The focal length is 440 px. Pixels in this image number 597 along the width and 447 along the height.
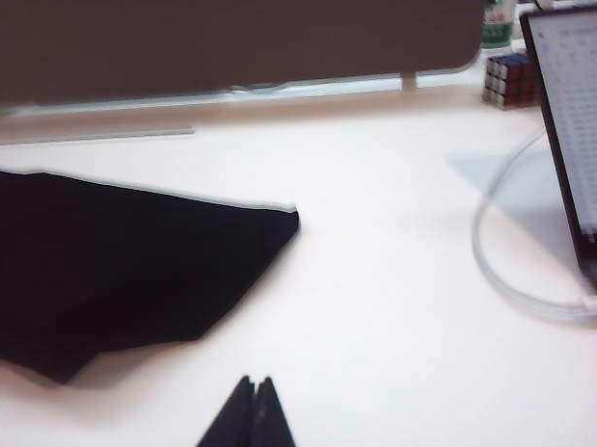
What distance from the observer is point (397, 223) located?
387mm

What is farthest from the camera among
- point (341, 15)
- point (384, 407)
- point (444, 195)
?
point (341, 15)

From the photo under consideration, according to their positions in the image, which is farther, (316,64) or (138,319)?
(316,64)

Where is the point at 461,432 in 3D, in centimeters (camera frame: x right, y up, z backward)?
(8.3, -10.6, -22.3)

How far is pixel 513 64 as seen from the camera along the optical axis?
56.8cm

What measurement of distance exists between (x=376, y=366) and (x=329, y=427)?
48mm

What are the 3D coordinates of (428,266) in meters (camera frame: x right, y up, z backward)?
(0.099, -0.033, -0.334)

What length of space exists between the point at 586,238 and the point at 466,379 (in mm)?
144

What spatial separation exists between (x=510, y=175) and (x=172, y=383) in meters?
0.367

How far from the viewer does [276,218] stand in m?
0.387

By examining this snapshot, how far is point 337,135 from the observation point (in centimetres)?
57.6

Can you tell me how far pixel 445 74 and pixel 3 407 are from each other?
2.208 ft

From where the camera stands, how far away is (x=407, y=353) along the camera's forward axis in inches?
10.55

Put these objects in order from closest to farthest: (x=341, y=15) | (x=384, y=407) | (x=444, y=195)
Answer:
1. (x=384, y=407)
2. (x=444, y=195)
3. (x=341, y=15)

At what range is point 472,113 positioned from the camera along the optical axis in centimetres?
59.4

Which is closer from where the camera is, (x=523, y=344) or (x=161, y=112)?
(x=523, y=344)

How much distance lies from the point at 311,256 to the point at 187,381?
0.455 ft

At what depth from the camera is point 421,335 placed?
27.9cm

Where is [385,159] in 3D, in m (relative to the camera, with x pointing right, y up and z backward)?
(0.099, 0.073, -0.500)

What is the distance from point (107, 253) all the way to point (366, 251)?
8.49 inches

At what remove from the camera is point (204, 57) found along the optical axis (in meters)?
0.684

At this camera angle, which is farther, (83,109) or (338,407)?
(83,109)

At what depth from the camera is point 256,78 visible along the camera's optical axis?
2.284 feet
